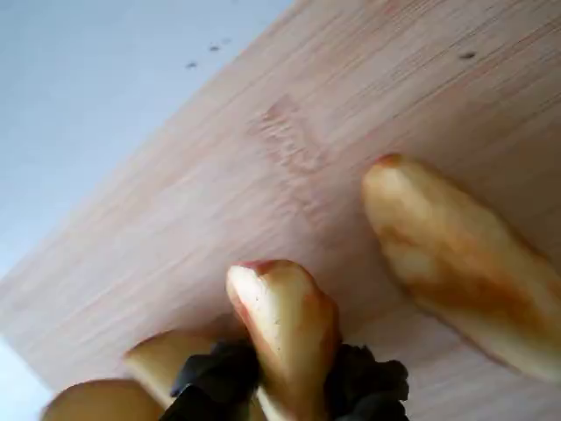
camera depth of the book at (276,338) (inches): book not found
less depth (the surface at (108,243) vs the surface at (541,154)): surface at (541,154)
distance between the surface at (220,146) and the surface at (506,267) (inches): 4.4
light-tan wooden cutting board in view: yes
